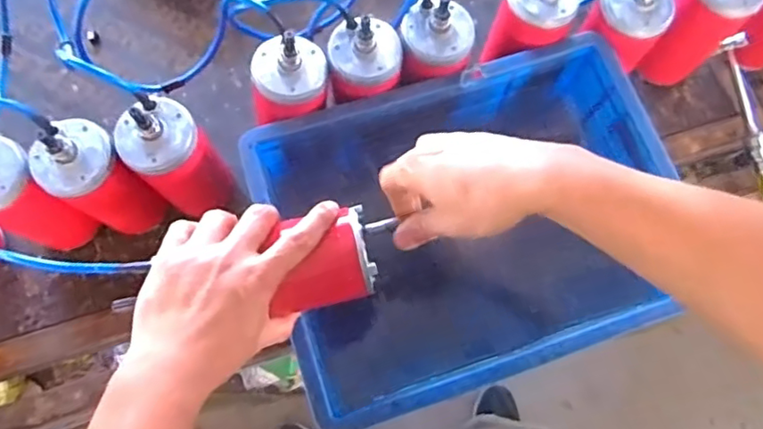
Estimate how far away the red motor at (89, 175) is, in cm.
58.9
